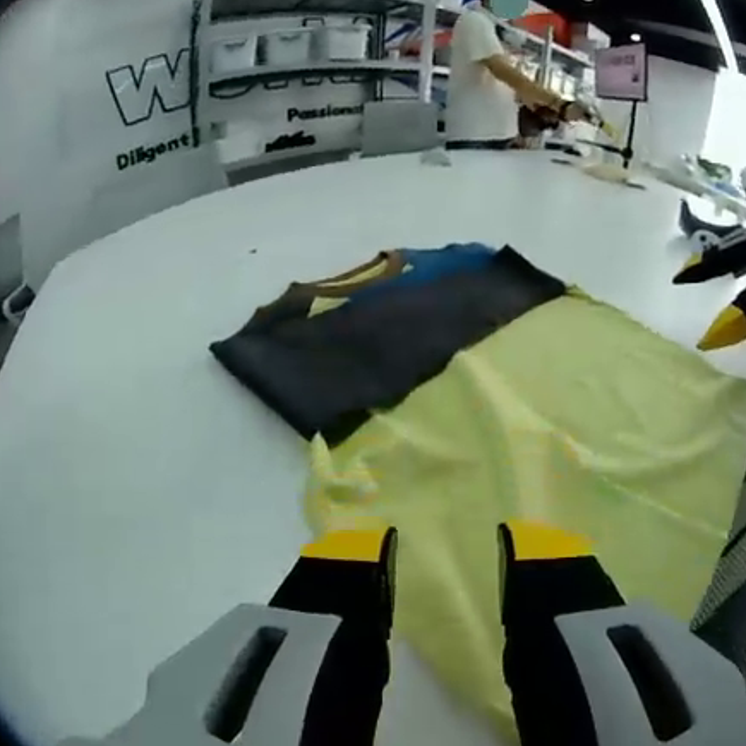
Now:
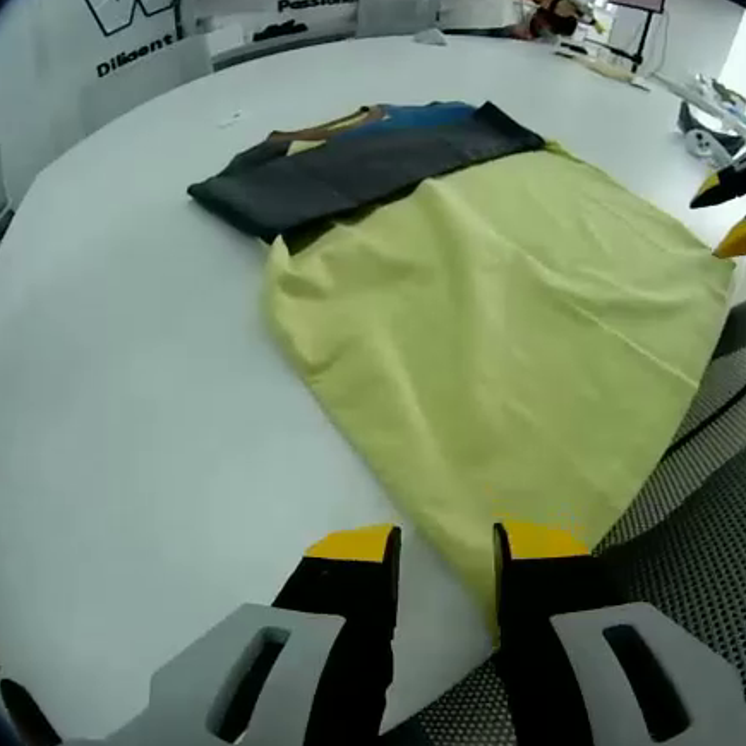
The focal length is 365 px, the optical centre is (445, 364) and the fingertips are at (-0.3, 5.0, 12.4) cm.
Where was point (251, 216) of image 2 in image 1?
[285, 404]
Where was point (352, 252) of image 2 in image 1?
[393, 451]
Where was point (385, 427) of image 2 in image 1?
[440, 625]
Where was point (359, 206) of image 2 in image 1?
[394, 396]
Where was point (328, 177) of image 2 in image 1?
[357, 353]
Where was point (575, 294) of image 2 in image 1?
[610, 470]
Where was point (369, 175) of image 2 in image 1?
[400, 353]
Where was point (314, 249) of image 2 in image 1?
[354, 447]
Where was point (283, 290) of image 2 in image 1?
[329, 498]
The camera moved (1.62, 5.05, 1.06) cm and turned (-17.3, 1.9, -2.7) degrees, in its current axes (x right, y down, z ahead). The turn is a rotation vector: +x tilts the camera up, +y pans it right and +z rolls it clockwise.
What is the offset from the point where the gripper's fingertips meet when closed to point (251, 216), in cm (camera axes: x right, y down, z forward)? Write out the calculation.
In image 1: (285, 404)
Lens distortion: too large to triangulate
Estimated depth: about 20.0 cm
Right of the camera: about -12.8 cm
Down from the camera: about -9.7 cm
Offset = (right, down, depth) - fingertips = (-12.8, -9.7, 20.0) - (-0.3, 5.0, 12.4) = (-12.5, -14.7, 7.6) cm
Is that point where the fingertips would close? no
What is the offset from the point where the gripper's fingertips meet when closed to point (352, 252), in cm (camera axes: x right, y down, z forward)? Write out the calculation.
In image 1: (393, 451)
Lens distortion: too large to triangulate
Estimated depth: about 20.5 cm
Right of the camera: about -5.6 cm
Down from the camera: about -6.7 cm
Offset = (right, down, depth) - fingertips = (-5.6, -6.7, 20.5) - (-0.3, 5.0, 12.4) = (-5.3, -11.7, 8.1) cm
Is that point where the fingertips would close? no
